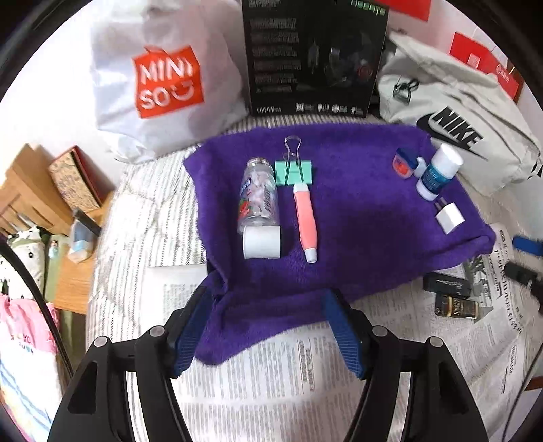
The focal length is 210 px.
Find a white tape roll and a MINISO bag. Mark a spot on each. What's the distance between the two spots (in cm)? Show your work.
White tape roll: pixel (261, 241), depth ~ 17.0 cm
MINISO bag: pixel (163, 78), depth ~ 15.9 cm
Offset across the image ~ 20.9 cm
Depth offset = 17.0 - 15.9 = 1.1 cm
Total distance = sqrt(offset across the image**2 + depth offset**2) = sqrt(20.9**2 + 1.1**2) = 20.9 cm
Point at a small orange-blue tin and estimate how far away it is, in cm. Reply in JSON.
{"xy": [403, 164], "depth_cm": 21.9}
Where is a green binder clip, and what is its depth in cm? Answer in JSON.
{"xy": [294, 170], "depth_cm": 22.2}
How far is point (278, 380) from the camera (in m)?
0.144
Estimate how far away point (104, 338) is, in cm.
6.0
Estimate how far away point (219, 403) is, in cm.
13.3
